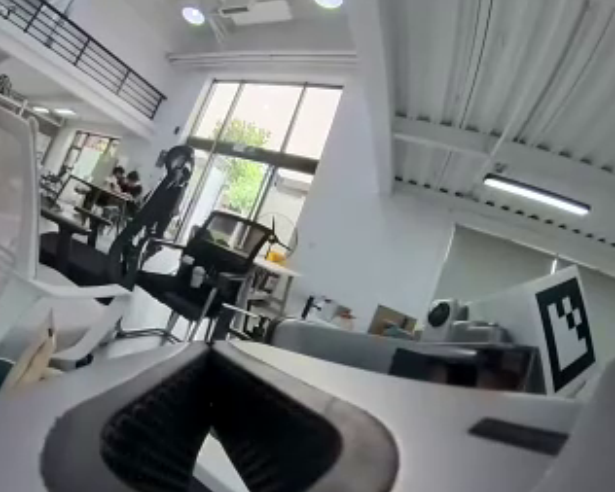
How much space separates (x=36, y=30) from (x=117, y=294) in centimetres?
522.8

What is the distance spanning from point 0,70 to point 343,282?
647.9 cm

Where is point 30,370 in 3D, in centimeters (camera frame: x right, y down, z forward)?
(-25.7, 13.9, 20.0)

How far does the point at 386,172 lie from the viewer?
12.128 feet

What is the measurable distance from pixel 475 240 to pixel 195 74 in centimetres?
575.2

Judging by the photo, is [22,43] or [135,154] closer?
[22,43]

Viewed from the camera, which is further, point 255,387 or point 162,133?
point 162,133

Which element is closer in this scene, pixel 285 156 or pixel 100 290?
pixel 100 290

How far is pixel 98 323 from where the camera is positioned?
2.136 ft

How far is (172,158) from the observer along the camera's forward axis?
116.9cm

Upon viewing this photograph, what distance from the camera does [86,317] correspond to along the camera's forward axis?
0.623 metres

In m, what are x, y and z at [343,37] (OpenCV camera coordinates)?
(0.747, -3.199, 4.046)

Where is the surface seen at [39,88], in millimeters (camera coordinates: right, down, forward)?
(-4560, -2722, 3228)

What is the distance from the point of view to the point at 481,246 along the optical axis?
4114 millimetres

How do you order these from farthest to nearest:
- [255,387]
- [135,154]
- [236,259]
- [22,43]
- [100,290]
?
1. [135,154]
2. [22,43]
3. [236,259]
4. [100,290]
5. [255,387]

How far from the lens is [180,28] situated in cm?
465.5

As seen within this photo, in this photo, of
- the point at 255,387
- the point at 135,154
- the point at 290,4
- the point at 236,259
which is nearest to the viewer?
the point at 255,387

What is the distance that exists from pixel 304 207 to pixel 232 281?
3.025 meters

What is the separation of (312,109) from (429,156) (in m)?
2.316

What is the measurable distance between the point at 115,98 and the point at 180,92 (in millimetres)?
1414

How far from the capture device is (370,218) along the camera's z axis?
4312mm

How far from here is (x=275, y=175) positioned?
481.1cm

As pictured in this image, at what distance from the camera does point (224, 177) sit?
495.4cm
